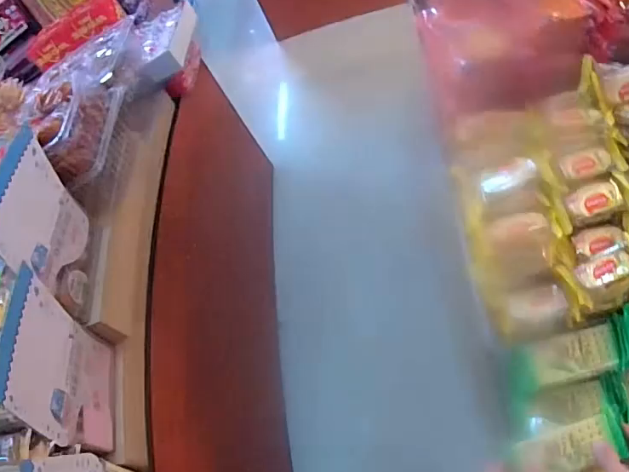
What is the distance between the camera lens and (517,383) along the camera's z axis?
2.025ft

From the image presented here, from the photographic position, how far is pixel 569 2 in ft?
1.74

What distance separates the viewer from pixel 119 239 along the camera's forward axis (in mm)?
1128

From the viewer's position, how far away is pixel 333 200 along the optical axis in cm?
206.0

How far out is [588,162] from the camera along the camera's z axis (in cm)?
53.1
